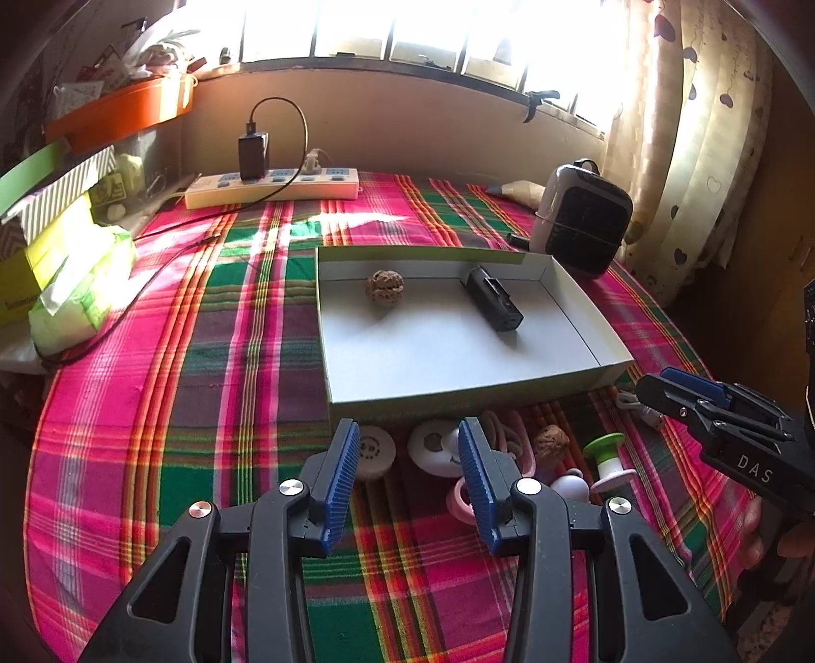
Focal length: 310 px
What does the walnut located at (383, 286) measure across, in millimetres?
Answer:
Roughly 29 millimetres
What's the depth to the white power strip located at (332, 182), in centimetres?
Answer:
Roughly 37.4 centimetres
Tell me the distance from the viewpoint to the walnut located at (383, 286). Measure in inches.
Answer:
Roughly 9.2 inches
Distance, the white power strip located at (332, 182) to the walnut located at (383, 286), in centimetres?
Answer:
Roughly 23.9 centimetres
